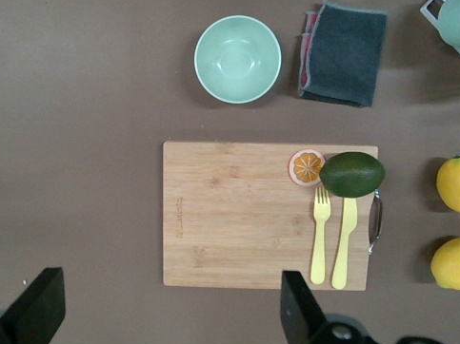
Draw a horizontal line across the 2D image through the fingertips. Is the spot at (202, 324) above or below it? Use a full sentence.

The spot at (202, 324) appears below the fingertips in the 2D image.

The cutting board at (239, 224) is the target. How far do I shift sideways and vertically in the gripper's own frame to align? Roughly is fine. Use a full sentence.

Aligning the claw with the cutting board at (239, 224) in the tool frame takes 3 inches to the right and 5 inches down.

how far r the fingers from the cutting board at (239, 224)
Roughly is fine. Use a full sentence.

Measured from the fingertips, the cutting board at (239, 224) is 17 inches away.

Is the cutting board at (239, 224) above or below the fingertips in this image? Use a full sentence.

The cutting board at (239, 224) appears above the fingertips in the image.

